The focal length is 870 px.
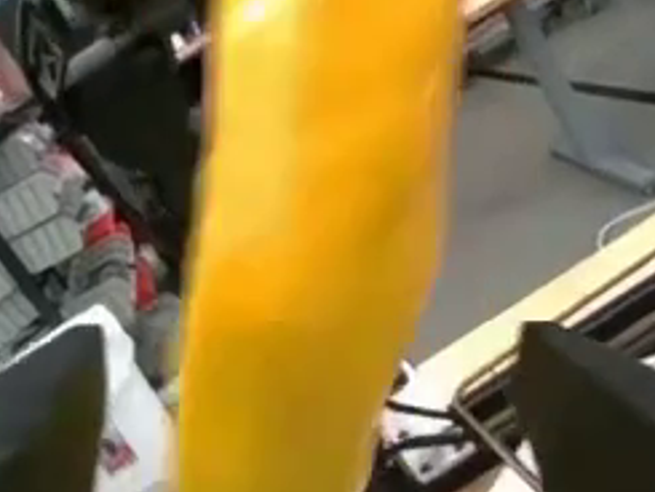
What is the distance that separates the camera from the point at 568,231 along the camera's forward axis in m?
2.764

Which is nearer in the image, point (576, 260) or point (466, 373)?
point (466, 373)

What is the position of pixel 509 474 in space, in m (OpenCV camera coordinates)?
(0.128, 0.164, 0.648)

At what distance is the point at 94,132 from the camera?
548mm

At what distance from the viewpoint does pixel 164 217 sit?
58.3 centimetres

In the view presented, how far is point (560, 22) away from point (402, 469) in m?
4.360

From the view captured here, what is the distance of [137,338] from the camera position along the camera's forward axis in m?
2.825

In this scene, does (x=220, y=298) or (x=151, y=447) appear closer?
(x=220, y=298)

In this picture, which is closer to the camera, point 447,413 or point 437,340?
point 447,413

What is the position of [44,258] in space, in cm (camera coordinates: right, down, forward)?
(-86.4, 3.7, 255.1)

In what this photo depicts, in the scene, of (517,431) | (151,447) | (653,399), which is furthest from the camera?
(151,447)

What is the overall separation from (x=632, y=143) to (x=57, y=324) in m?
2.001

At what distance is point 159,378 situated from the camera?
2.786 m

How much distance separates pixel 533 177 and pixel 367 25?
322.1 centimetres

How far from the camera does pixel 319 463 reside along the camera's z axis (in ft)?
0.420

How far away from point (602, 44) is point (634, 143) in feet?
3.778

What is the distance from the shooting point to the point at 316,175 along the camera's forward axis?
0.111 metres

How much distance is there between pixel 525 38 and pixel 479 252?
0.710 m

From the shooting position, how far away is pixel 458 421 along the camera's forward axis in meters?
0.690

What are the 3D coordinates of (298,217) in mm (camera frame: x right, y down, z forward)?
(-4, -4, 113)

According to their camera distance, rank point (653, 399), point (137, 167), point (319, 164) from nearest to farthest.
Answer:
1. point (653, 399)
2. point (319, 164)
3. point (137, 167)

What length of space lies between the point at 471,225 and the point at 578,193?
39.0cm

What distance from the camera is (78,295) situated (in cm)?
267.8
